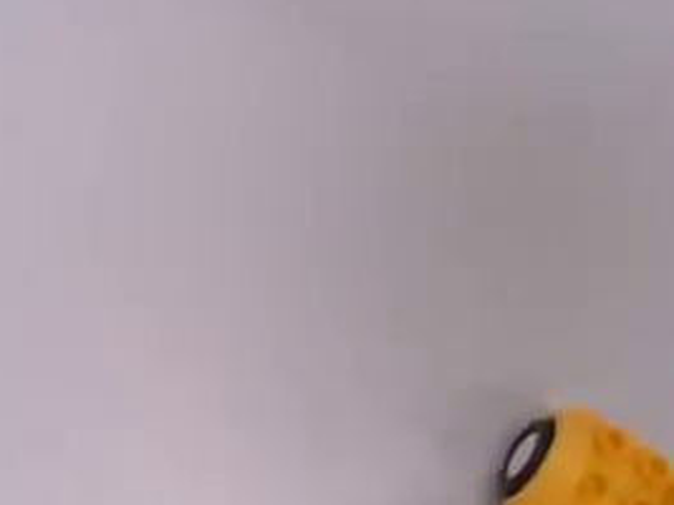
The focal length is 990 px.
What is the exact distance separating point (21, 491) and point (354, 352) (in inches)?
4.57

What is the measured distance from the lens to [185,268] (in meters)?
0.32

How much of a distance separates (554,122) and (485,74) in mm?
33

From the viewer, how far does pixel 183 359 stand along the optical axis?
0.31 metres

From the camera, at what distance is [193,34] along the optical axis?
0.37 m

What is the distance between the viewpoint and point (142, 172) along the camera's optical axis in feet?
1.10

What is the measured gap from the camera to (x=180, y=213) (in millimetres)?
333

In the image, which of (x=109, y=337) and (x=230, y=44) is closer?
(x=109, y=337)

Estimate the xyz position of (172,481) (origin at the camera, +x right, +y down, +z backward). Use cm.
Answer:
(-5.0, 6.9, -29.3)

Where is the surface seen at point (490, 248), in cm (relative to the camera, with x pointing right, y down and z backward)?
(5.5, -0.1, -36.4)

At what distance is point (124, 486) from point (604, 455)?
5.82 inches

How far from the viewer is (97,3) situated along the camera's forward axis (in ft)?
1.18

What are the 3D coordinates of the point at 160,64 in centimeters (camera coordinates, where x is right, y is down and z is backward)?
(-6.5, -6.9, -35.8)

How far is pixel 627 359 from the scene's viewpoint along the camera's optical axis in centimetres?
36.1

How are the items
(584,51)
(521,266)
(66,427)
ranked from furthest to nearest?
(584,51) > (521,266) > (66,427)

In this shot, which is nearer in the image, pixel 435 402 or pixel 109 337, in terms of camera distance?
pixel 109 337

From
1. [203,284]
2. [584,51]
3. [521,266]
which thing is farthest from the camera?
[584,51]

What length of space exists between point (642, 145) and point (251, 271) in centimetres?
17.7

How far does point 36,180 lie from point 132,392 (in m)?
0.08

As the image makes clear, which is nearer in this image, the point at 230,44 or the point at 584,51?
the point at 230,44

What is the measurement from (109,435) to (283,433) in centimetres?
5.5

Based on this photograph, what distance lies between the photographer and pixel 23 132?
329mm

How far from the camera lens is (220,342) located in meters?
0.32
